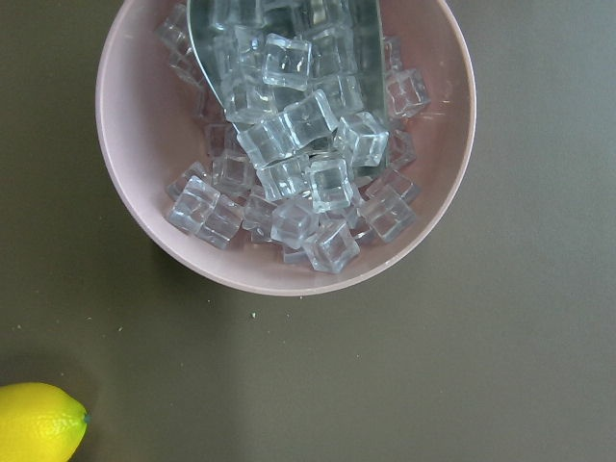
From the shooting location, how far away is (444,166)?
0.259m

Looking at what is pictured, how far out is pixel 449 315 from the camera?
0.343 meters

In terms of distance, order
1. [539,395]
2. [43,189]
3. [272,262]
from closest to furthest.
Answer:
1. [272,262]
2. [43,189]
3. [539,395]

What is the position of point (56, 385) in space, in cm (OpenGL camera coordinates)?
(-18.9, -11.6, -33.1)

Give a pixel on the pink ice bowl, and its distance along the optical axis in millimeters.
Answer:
(284, 144), 246 millimeters

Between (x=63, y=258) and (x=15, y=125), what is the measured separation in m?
0.103

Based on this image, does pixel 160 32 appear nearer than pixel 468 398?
Yes

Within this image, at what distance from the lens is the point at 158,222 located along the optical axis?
24.8 cm

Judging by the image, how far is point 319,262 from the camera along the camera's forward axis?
0.856ft

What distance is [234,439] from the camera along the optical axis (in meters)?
0.339

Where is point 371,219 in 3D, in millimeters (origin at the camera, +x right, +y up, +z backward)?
(37, 6, -265)

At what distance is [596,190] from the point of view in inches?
13.58

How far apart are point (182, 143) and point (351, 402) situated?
229 millimetres

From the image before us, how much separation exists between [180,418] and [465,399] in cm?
21.9

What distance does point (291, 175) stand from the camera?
0.249 metres

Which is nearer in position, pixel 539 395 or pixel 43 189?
pixel 43 189

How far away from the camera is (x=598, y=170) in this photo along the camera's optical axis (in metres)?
0.344

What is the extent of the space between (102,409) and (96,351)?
4.4cm
